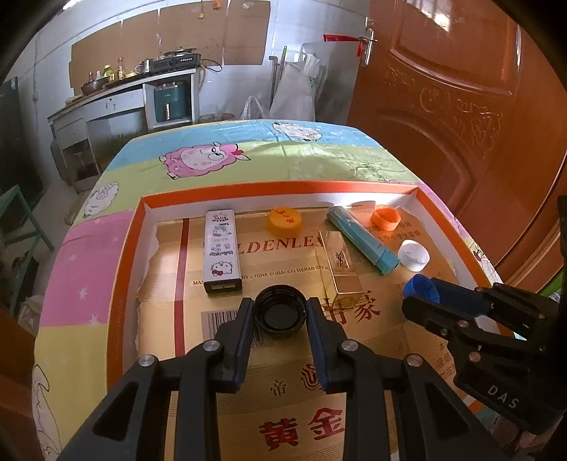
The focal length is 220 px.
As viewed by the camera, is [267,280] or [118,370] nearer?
[118,370]

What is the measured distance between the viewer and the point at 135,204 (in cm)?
19.9

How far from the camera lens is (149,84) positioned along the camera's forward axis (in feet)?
2.885

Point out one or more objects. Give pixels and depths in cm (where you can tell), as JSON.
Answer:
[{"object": "clear cap", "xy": [414, 255]}, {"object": "yellow cap", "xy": [284, 221], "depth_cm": 17.9}, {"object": "black bottle cap", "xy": [281, 316], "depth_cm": 12.3}, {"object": "cartoon sheep cloth", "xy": [202, 159], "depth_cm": 27.0}, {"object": "teal lighter", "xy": [361, 239], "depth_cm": 17.4}, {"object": "kitchen counter", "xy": [124, 92]}]

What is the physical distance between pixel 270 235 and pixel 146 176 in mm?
199

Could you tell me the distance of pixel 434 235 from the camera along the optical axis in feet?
0.658

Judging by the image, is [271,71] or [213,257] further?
[271,71]

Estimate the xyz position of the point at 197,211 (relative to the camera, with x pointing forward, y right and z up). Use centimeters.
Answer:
(18.1, -7.5, 3.2)

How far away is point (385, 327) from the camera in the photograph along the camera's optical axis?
133 millimetres

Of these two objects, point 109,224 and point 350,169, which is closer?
point 109,224

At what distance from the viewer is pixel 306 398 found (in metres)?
0.102

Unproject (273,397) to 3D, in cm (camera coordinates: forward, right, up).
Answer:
(10.1, -0.4, -8.3)

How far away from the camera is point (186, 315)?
12.3 centimetres

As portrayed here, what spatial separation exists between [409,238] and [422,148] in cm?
51.9

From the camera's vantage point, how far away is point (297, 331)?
120 mm

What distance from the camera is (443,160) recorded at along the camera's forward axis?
449 millimetres

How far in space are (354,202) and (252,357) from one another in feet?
0.583

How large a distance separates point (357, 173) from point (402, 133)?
491 mm
